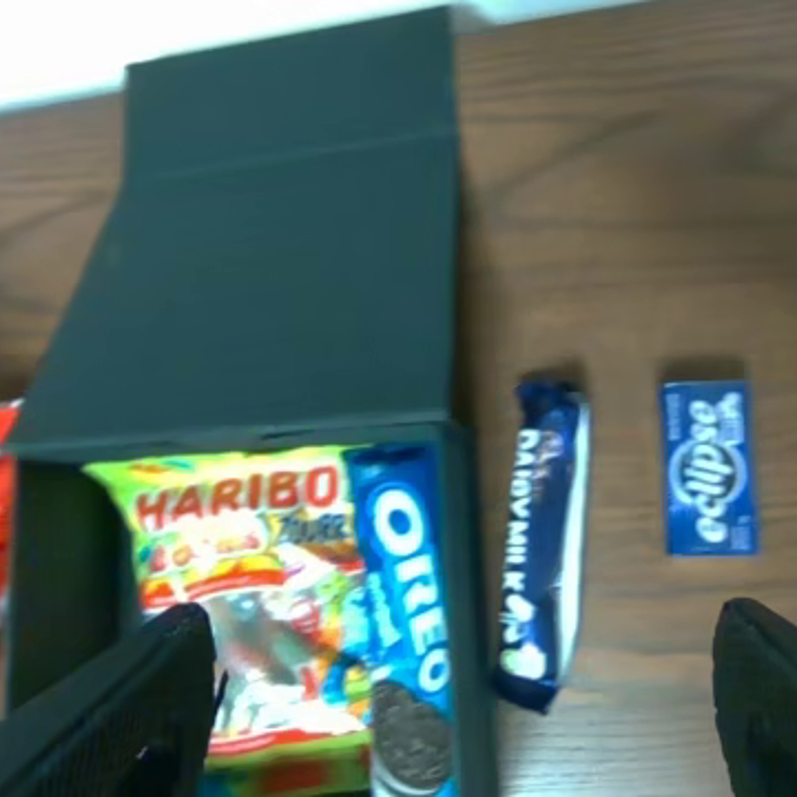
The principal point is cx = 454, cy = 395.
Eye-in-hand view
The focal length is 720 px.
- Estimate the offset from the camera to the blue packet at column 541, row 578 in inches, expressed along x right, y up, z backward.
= (1.5, -3.2, -12.6)
